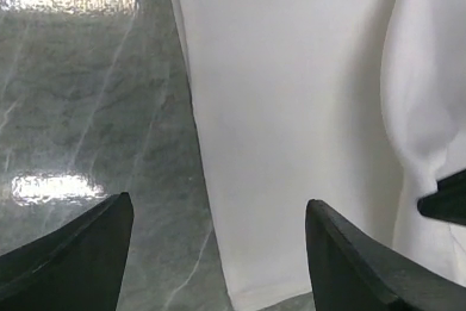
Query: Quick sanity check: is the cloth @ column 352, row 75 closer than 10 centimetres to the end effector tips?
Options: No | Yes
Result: No
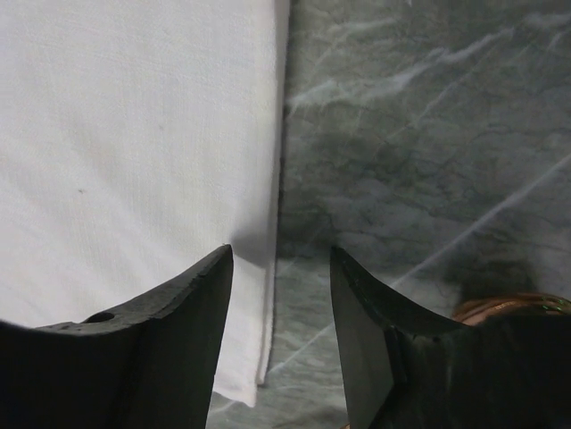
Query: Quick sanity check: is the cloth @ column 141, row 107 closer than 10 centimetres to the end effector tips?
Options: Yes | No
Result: Yes
